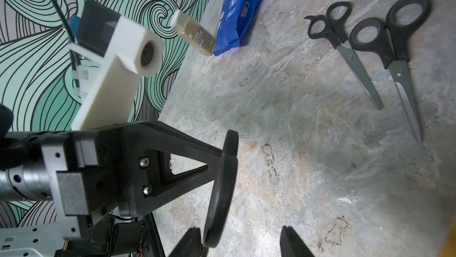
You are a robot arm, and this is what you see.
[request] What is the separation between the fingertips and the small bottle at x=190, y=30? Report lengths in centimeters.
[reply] 40.9
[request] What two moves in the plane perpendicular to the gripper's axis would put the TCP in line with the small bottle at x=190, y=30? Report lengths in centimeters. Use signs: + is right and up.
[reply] [-10.8, 12.3]
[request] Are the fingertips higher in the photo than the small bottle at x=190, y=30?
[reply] no
